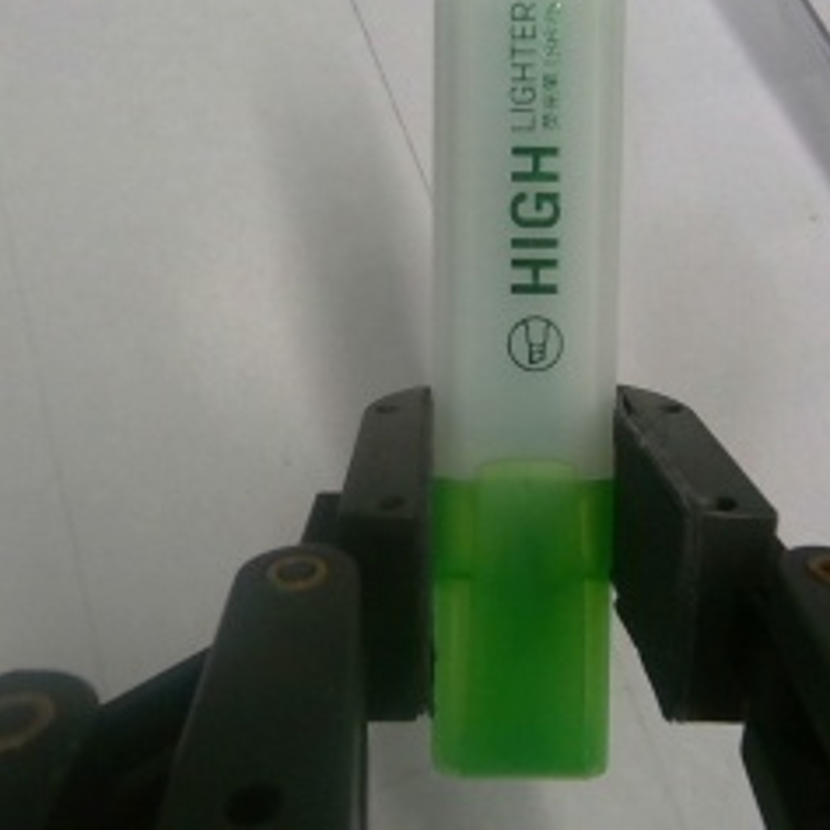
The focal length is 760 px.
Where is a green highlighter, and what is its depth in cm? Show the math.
Location: (523, 43)
Endpoints: (436, 383), (614, 383)
Size in pixels = 614 - 436 = 178 px
True size ~ 2.0 cm
Distance from the camera = focal length * true size / size in pixels = 760 * 2.0 / 178 = 8.5 cm
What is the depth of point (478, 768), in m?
0.084
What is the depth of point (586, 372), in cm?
8.3
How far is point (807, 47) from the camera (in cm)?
20.1
